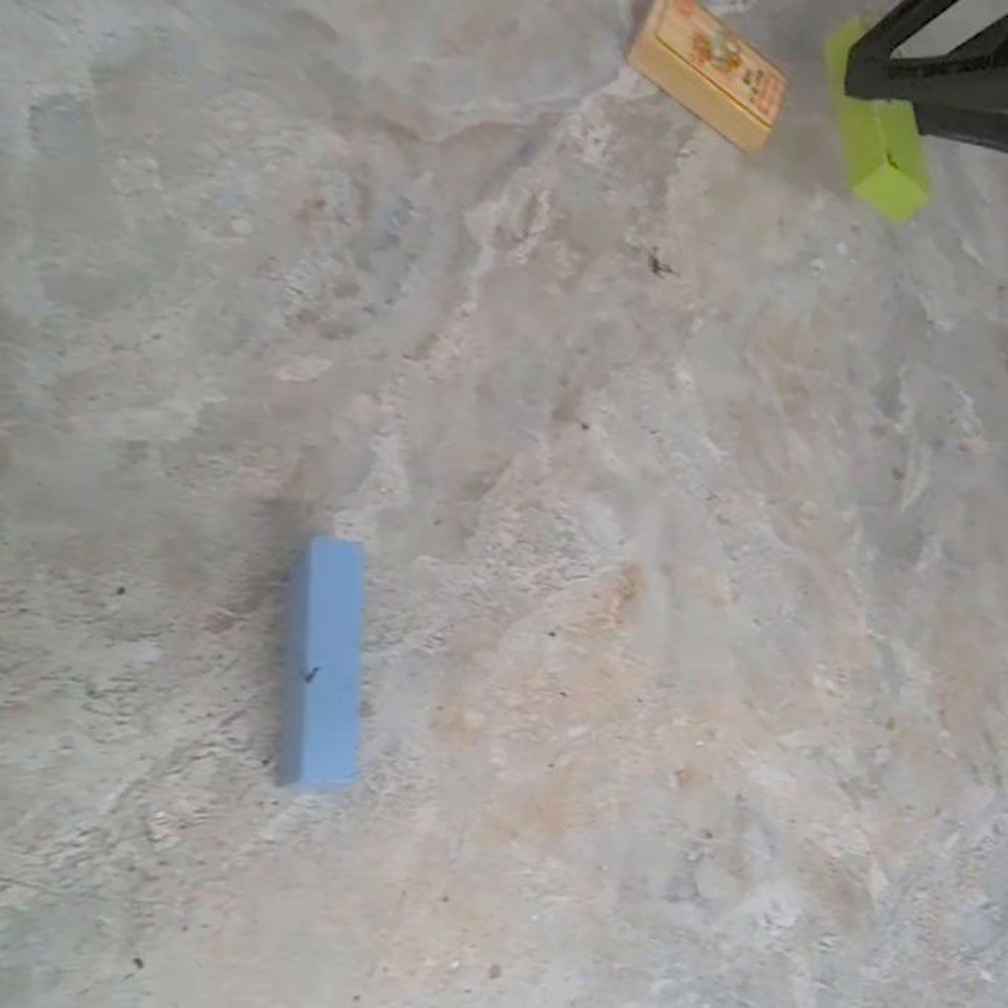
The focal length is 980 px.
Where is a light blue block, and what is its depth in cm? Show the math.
Location: (324, 660)
Edge pixels: (319, 791), (326, 538)
Span in pixels = √((326 - 319)² + (791 - 538)²) = 253 px
Actual span ≈ 6.2 cm
Distance from the camera = focal length · actual span / span in pixels = 980 · 6.2 / 253 = 24.0 cm
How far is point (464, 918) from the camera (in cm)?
28.7
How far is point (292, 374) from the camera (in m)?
0.295
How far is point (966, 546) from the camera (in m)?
0.397
